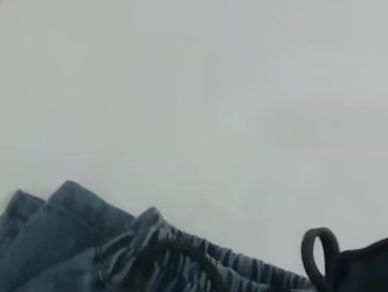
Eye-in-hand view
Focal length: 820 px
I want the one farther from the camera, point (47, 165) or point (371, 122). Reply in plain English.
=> Point (371, 122) is the more distant one.
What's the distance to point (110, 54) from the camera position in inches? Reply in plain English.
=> It's 23.9 inches away.
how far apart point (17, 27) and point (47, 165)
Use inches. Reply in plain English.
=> About 5.0 inches, straight-line.
